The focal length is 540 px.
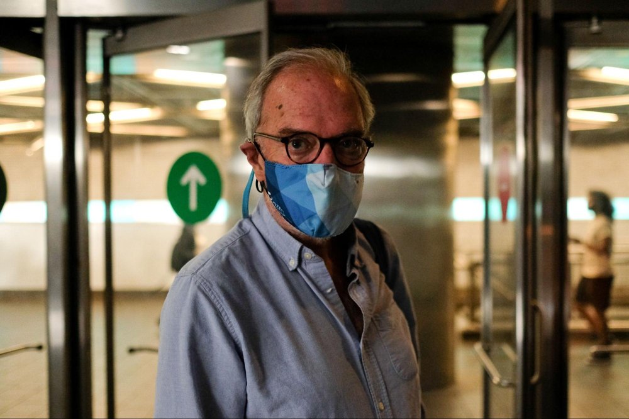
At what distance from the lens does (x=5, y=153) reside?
2.92 metres

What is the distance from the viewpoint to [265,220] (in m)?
1.19

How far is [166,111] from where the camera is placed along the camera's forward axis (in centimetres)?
313

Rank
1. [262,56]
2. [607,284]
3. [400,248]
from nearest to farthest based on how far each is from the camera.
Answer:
[262,56], [607,284], [400,248]

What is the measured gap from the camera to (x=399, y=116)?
3924mm

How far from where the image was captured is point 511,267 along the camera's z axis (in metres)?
2.72

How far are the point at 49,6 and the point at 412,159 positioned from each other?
8.14 feet

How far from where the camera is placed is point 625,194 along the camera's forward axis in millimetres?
2811

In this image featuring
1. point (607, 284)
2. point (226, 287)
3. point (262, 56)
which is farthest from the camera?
point (607, 284)

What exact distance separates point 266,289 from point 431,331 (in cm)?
319

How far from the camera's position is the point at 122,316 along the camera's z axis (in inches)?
124

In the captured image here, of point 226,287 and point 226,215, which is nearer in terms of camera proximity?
point 226,287

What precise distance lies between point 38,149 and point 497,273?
261cm

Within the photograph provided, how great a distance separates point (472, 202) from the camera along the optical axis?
4.99 metres

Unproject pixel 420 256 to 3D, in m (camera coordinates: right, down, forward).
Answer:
(0.78, 0.35, 3.99)

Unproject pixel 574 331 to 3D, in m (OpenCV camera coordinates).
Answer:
(1.34, 0.63, 2.79)

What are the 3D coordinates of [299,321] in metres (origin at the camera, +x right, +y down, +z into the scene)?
(-0.03, 0.22, 1.07)

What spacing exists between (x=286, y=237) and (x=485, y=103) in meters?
2.45

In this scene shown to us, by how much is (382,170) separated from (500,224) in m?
1.16

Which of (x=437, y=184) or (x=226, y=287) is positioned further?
(x=437, y=184)

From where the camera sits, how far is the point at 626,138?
2.79 meters

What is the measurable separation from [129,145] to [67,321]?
103 cm

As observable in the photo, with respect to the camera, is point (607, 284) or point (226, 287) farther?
point (607, 284)
